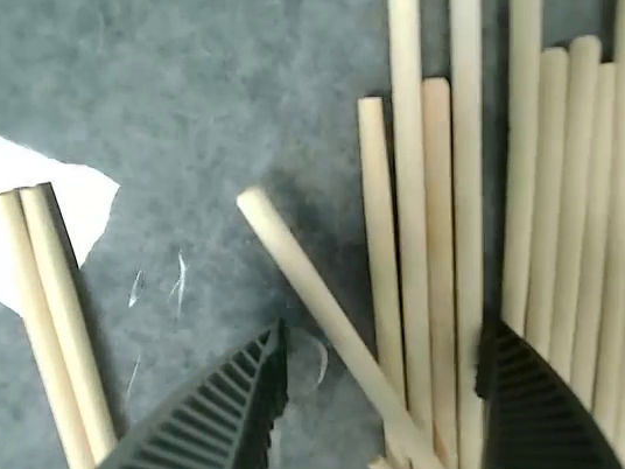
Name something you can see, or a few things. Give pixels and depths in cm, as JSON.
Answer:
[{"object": "chopsticks", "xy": [468, 204], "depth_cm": 11.3}]

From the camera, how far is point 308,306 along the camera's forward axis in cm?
11.1

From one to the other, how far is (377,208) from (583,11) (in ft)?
0.189

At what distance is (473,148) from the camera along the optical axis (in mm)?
110

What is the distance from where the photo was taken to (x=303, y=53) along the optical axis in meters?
0.105

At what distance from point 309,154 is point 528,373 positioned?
6.2 cm

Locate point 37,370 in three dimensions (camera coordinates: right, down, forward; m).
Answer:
(-0.060, 0.030, 0.117)

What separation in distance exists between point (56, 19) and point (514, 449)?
110 millimetres

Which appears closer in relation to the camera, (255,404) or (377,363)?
(255,404)

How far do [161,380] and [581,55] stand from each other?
11.4 centimetres

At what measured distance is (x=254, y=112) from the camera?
10.7 cm

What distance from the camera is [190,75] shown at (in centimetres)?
10.5

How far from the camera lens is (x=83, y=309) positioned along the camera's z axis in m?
0.115

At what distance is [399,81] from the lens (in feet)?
0.348

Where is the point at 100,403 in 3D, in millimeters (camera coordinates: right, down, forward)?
(-47, 37, 117)

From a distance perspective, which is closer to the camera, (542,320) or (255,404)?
(255,404)

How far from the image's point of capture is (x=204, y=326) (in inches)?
4.63
